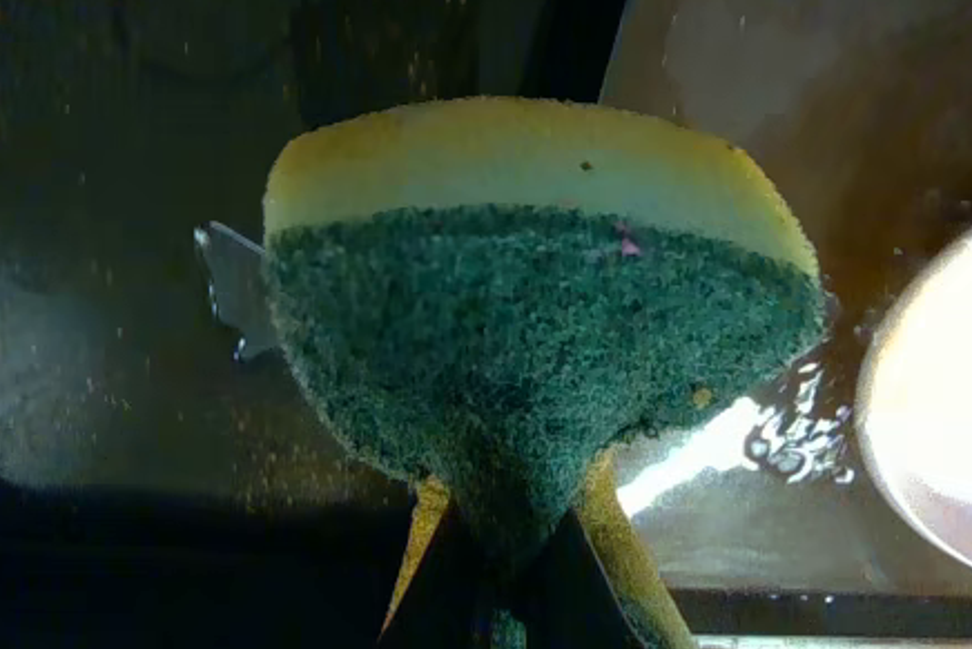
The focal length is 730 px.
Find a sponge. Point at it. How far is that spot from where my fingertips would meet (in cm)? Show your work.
Where the fingertips would meet: at (511, 523), depth ≈ 9.5 cm
Sponge: at (527, 299), depth ≈ 7.4 cm
Forward = object depth - fingertip depth = 7.4 - 9.5 = -2.1 cm
Right of the fingertips ≈ 0.2 cm
Down from the fingertips ≈ -3.0 cm
Distance = √(forward² + right² + down²) = √((-2.1)² + 0.2² + (-3.0)²) = 3.7 cm
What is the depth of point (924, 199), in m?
0.247
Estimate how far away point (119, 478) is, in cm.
24.4
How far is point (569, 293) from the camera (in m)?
0.074
